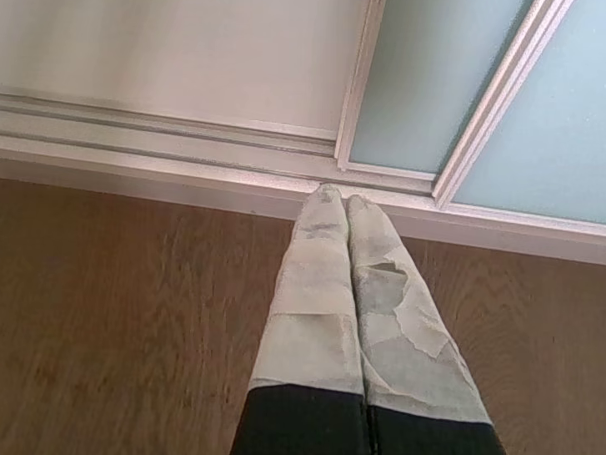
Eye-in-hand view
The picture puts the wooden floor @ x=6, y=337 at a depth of 66.3 centimeters.
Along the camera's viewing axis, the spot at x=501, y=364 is 70.2 centimeters out.
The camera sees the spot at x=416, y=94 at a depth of 57.9 centimeters.
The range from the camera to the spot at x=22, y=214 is 73.8 centimeters.
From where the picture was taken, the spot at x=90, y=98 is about 74.4 centimeters away.
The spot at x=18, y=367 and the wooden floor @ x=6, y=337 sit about 4.4 centimeters from each other.
